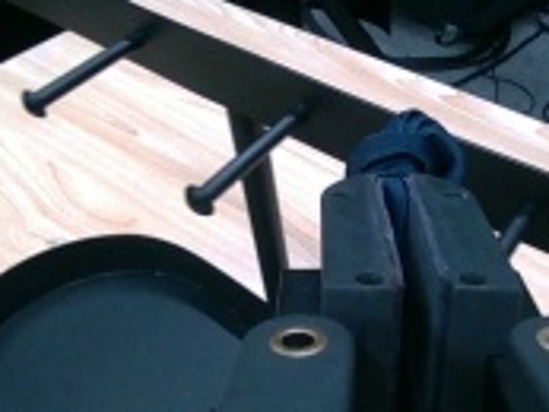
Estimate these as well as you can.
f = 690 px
- Work out how far the surface at (433, 340) is from the camera's viewpoint. (in millimetres) Just the number.
= 79
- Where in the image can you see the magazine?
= Not in view.
- What is the Euclidean distance between the surface at (163, 68) and the crossbar near (147, 52) (millimetres)? Just the number.
= 7
